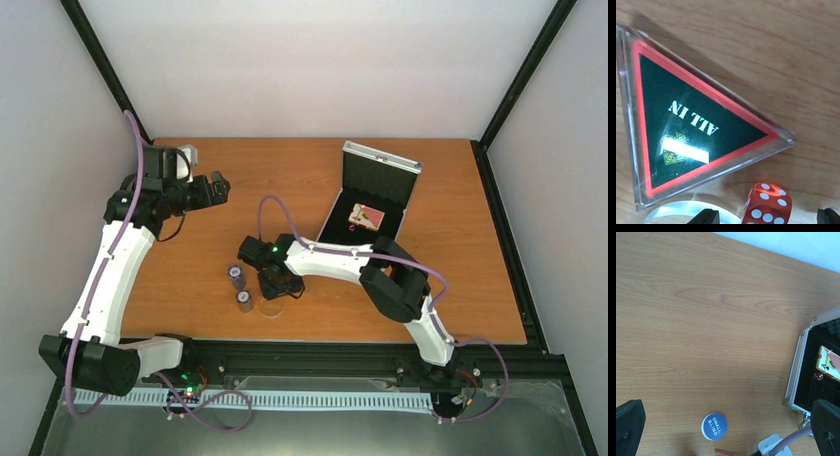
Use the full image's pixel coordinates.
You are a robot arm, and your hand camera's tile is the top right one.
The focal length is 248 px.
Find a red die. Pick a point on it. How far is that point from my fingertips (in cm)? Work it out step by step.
Where the fingertips would meet: pixel (767, 221), depth ≈ 9.5 cm
Red die: pixel (766, 212), depth ≈ 8.7 cm
Forward = object depth − fingertip depth = 8.7 − 9.5 = -0.8 cm
Right of the fingertips ≈ -0.1 cm
Down from the fingertips ≈ -0.6 cm
Total distance = √(forward² + right² + down²) = √((-0.8)² + (-0.1)² + (-0.6)²) = 1.0 cm
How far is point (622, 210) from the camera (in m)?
0.110
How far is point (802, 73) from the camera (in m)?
0.087
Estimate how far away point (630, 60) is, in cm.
8.5
